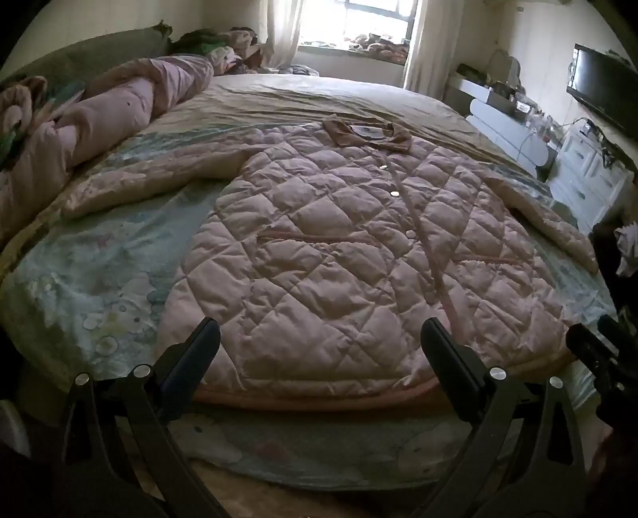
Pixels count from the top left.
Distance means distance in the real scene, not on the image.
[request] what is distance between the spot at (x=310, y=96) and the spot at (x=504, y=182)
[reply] 32.2 inches
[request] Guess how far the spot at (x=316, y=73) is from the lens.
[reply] 79.7 inches
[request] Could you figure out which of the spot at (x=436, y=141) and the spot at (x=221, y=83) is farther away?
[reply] the spot at (x=221, y=83)
